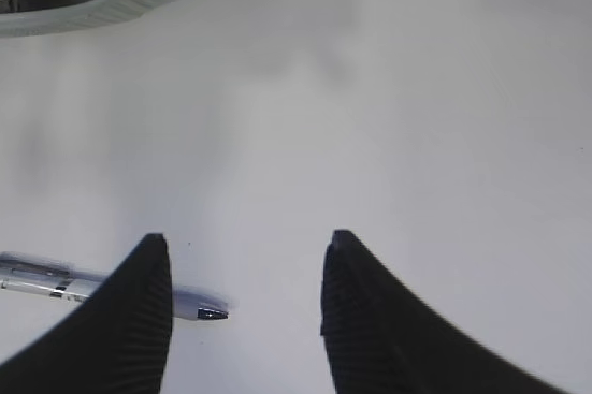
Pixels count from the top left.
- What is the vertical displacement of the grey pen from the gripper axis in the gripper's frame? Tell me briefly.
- Offset is 11 centimetres down.
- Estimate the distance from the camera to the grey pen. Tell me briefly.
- It's about 29 centimetres away.
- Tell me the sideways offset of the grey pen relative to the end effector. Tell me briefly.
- I'd say 12 centimetres to the left.
